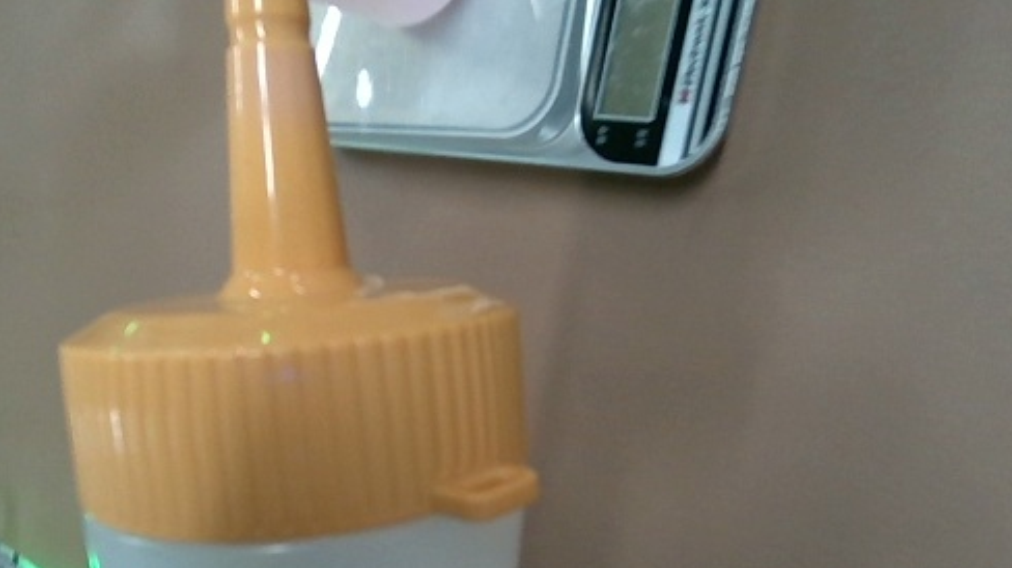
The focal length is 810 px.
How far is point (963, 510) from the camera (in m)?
0.239
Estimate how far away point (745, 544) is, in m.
0.276
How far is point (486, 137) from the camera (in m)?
0.290
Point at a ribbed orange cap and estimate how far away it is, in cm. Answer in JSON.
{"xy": [312, 401], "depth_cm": 8.0}
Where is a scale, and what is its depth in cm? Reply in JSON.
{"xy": [587, 48], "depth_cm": 27.6}
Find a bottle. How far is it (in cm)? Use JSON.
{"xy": [307, 484], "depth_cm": 8.1}
